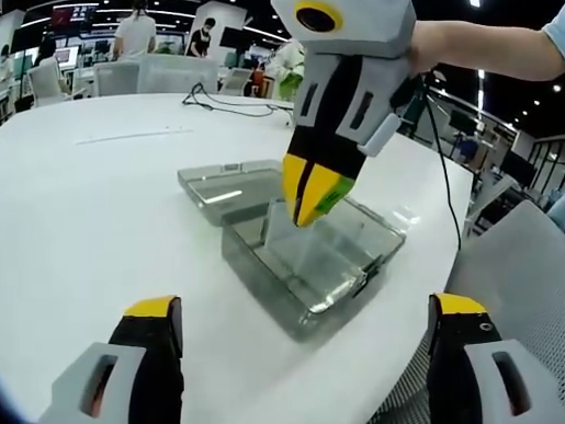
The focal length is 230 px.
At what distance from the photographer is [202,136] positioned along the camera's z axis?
18.73 inches

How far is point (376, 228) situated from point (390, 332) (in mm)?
120

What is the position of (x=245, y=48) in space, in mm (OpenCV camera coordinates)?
(-696, -2726, 3160)

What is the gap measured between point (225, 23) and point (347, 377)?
5.792 m

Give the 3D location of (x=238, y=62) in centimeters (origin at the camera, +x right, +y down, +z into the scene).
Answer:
(-77.5, -241.8, 318.0)

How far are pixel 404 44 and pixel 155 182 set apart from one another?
319mm

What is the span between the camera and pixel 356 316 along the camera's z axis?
0.615ft

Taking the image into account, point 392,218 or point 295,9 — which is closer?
point 295,9

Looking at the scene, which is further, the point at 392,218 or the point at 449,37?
the point at 392,218

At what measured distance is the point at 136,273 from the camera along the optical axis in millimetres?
168

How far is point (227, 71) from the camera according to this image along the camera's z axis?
270.7cm

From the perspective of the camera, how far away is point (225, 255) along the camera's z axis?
0.711 ft

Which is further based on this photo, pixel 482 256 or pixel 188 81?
pixel 188 81

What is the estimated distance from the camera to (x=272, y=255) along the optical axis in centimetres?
23.0

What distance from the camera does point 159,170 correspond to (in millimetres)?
315

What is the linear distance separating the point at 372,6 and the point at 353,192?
0.357 m

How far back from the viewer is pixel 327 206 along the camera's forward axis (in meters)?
0.148
